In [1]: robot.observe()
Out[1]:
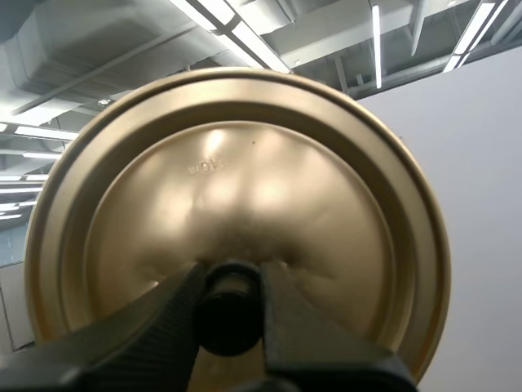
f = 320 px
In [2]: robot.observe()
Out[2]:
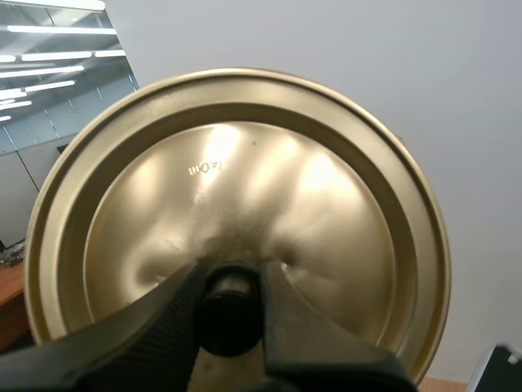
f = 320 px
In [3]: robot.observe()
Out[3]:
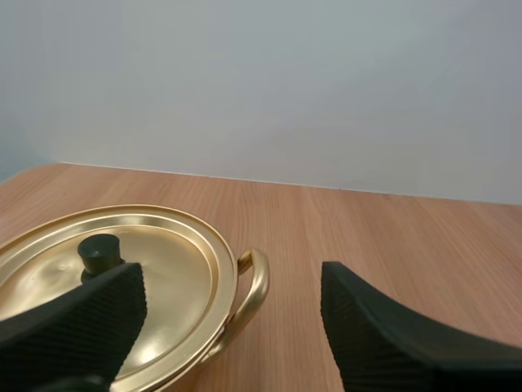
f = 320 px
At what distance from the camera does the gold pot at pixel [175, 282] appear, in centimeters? 23.5 cm
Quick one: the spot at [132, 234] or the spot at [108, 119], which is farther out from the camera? the spot at [108, 119]
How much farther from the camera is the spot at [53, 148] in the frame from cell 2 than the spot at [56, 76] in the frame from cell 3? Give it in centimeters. 205.1 cm
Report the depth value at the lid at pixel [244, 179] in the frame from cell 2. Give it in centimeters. 14.1 cm
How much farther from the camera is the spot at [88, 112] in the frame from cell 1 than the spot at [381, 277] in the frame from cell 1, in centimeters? 475.1 cm
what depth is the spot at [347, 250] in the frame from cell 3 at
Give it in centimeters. 37.2 cm
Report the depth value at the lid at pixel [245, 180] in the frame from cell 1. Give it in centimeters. 14.2 cm
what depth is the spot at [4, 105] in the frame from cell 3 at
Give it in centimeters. 45.0 cm
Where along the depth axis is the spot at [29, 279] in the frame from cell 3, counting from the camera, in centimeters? 22.9 cm
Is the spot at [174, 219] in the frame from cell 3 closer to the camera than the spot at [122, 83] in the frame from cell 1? yes
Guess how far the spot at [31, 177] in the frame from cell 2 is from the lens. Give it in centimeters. 243.4 cm
